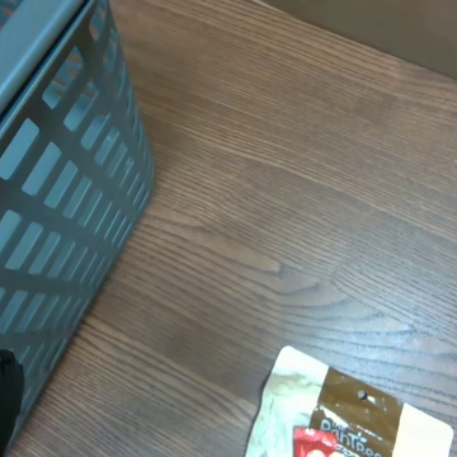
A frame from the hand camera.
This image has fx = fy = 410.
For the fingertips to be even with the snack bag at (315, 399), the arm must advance 18.0 cm.
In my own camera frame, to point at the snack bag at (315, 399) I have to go down.
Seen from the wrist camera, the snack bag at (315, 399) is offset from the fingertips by 6.7 cm to the right.
